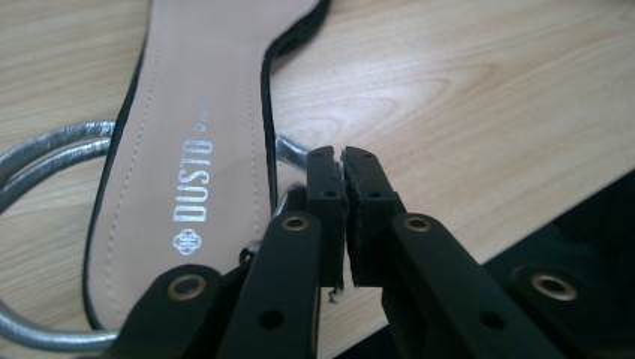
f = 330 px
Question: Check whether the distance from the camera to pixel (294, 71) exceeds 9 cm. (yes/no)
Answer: yes

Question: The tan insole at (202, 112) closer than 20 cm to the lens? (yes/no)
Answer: yes

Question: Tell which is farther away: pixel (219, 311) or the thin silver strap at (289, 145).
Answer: thin silver strap at (289, 145)

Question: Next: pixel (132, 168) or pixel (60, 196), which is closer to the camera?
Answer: pixel (132, 168)

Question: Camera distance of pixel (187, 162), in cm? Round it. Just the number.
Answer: 12

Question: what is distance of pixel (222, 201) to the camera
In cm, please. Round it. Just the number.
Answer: 12

